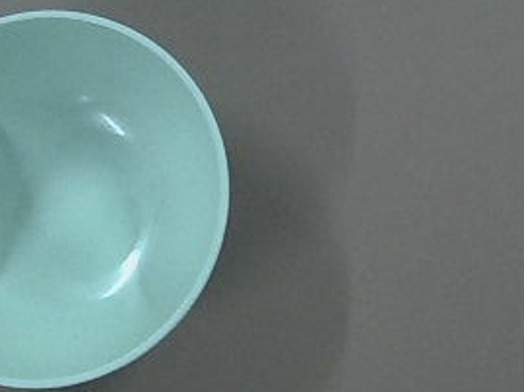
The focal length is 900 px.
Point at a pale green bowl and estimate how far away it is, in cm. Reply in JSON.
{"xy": [43, 183], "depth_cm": 37.1}
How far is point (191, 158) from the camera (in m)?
0.33
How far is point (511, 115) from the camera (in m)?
0.36
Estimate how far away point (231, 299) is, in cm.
36.0
